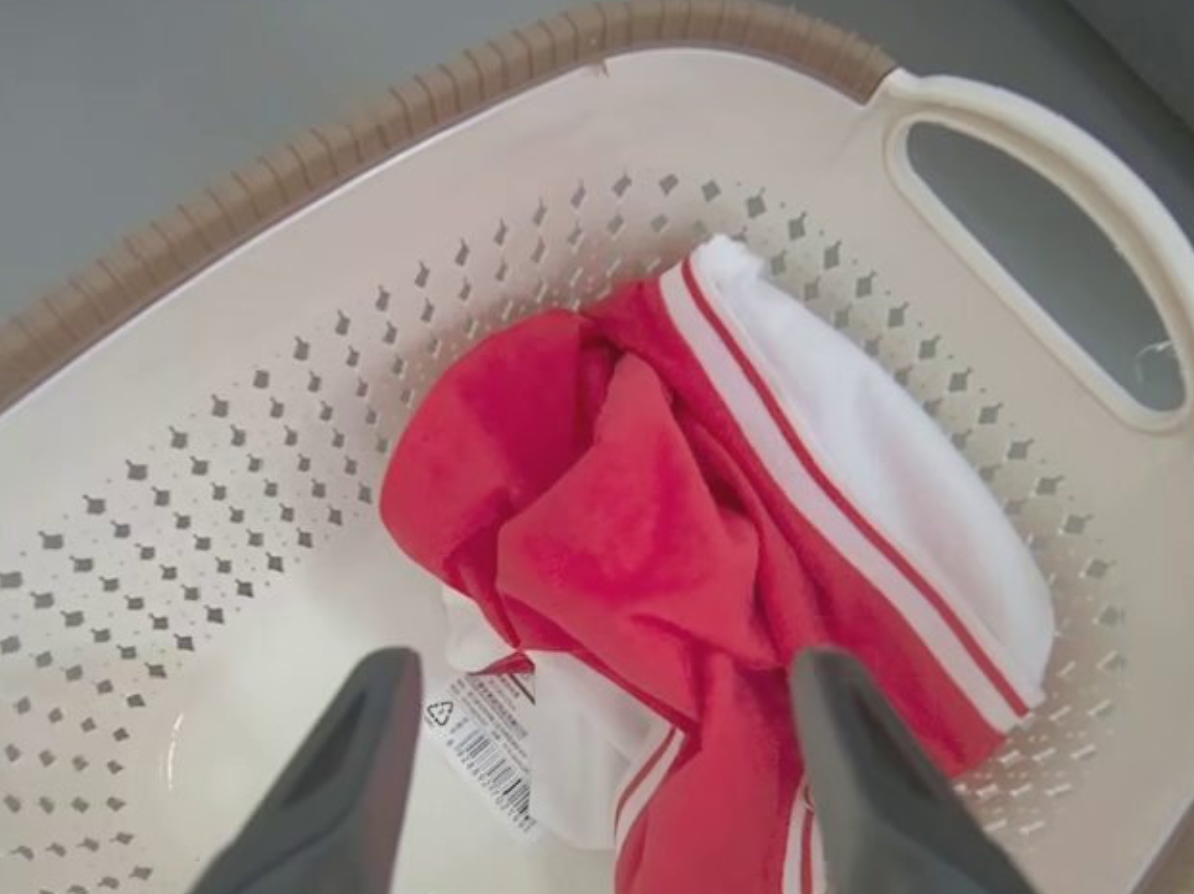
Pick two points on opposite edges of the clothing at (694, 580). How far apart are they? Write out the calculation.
Physical size ≈ 15.0 cm
Edge pixels: (536, 707), (916, 405)
Size in pixels = √((916 − 536)² + (707 − 405)²) = 485 px
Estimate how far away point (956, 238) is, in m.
0.228
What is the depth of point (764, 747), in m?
0.243
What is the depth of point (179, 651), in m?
0.277
